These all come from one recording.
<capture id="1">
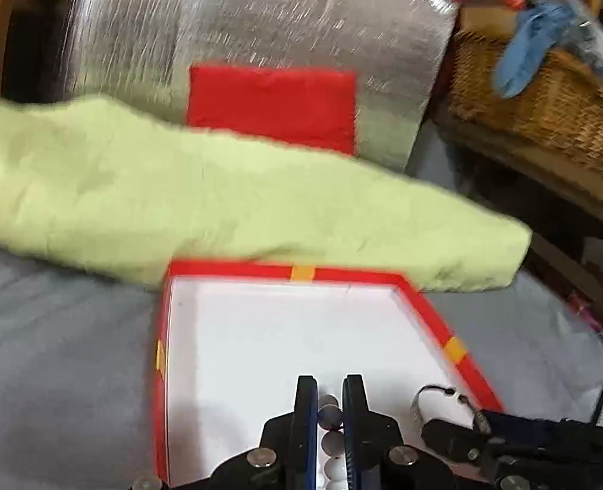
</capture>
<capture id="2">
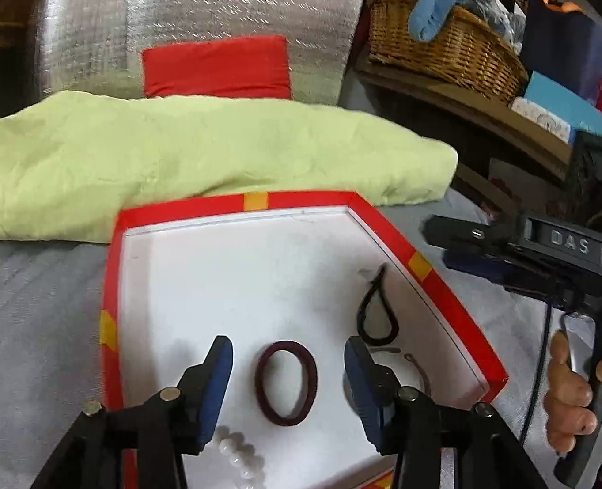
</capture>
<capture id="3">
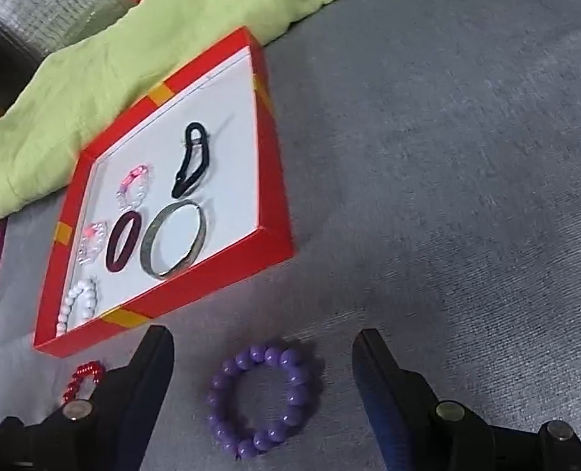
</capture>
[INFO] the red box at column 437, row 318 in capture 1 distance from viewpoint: 0.355 m.
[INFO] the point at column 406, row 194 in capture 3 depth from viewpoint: 0.196 m.
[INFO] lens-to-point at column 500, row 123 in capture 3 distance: 0.183 m.
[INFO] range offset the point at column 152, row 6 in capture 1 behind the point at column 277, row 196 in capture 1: 0.286 m.
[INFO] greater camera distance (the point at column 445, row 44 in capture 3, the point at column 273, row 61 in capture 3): The point at column 273, row 61 in capture 3.
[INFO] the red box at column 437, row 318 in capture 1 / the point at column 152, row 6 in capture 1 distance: 0.896 m.
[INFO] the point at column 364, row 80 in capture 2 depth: 0.808 m.
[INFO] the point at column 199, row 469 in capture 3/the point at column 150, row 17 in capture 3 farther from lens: The point at column 150, row 17 in capture 3.
